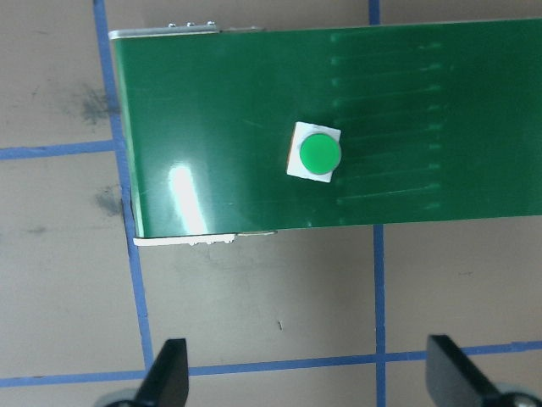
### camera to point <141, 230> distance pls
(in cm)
About 31.0 cm

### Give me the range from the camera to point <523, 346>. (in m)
About 0.411 m

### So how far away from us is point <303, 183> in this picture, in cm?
About 30.8 cm

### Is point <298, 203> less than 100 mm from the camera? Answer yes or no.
No

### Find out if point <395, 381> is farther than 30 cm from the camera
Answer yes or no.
Yes

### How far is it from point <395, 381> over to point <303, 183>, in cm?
About 25.5 cm

